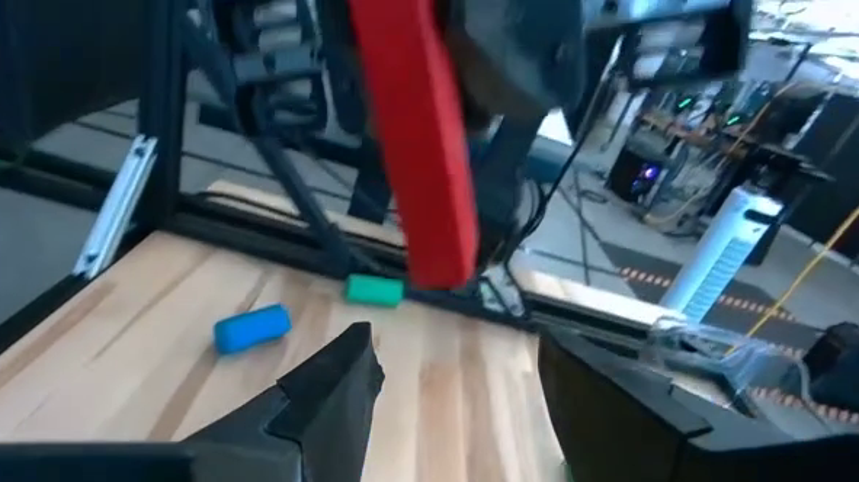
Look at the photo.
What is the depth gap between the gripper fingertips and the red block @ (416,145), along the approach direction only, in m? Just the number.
0.009

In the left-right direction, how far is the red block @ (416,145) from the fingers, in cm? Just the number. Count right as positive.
-1.1

